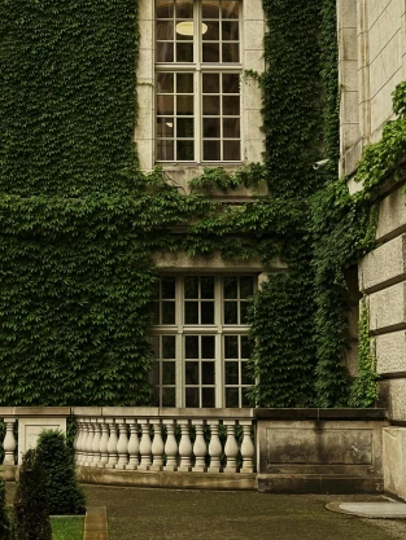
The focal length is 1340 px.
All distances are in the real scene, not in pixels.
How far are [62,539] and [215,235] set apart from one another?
1056cm

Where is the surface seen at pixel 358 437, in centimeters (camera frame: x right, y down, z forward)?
(186, 199, 1616)

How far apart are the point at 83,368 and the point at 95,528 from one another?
965 centimetres

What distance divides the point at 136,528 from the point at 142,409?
590 cm

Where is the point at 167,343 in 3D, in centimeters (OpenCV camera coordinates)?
(-58, 122, 2232)

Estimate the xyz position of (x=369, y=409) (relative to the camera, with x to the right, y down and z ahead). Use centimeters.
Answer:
(201, 169, 1638)

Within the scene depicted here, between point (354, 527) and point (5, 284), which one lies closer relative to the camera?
point (354, 527)

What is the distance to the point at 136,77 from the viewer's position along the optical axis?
866 inches

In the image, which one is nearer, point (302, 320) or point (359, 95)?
point (359, 95)

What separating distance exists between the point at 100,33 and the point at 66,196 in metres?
2.78

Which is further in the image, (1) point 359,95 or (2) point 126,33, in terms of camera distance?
(2) point 126,33

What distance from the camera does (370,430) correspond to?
16251mm

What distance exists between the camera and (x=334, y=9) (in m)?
21.1

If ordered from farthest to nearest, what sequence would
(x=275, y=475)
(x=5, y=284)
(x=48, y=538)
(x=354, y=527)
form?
(x=5, y=284) > (x=275, y=475) > (x=354, y=527) > (x=48, y=538)

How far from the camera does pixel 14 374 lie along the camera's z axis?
836 inches

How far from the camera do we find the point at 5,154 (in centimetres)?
2170

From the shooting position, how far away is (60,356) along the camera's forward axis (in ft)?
70.0

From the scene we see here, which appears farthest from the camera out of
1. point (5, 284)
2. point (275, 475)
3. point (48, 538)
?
point (5, 284)

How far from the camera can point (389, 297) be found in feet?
53.3

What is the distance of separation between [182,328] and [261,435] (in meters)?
6.23

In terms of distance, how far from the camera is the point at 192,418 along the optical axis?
57.9 ft

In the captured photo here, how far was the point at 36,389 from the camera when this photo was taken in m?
21.2

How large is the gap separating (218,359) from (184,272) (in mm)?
1538
